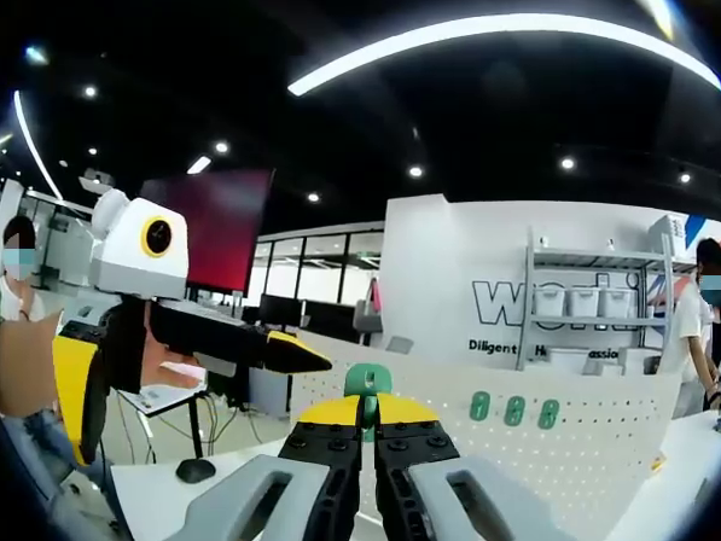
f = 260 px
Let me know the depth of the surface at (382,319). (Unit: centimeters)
approx. 288.4 cm
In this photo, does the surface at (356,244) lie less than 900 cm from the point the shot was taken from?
yes
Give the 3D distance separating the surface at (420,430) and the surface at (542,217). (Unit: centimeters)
approx. 298.7 cm
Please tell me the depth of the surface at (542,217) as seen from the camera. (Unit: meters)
approx. 2.232 m
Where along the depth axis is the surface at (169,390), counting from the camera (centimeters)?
approx. 50.6 cm
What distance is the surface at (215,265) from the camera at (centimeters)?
approx. 59.1 cm
